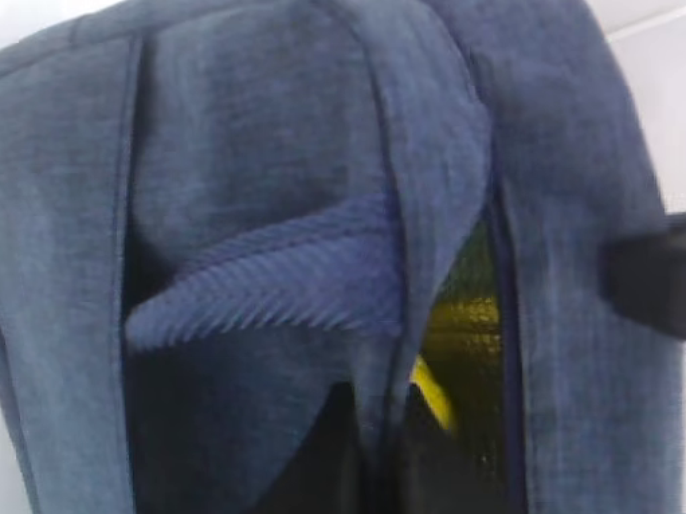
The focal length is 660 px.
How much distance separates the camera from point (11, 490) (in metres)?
0.263

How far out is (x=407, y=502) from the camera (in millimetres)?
79

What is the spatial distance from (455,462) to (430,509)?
0.49 inches

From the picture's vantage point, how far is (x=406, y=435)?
0.095 m

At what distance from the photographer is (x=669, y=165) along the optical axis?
80.9 centimetres

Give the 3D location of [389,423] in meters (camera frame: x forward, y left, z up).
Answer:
(0.099, -0.007, -0.025)

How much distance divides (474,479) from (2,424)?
0.234 metres

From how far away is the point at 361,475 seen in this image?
9.0 cm

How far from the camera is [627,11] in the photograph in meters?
0.759

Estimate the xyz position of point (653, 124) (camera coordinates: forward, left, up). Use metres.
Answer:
(0.803, -0.379, 0.162)

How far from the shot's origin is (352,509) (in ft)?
0.259

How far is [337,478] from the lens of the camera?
85 mm

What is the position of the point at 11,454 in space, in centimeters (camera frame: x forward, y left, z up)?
(26.4, 12.9, -7.7)

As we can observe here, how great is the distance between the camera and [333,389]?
11.5 centimetres
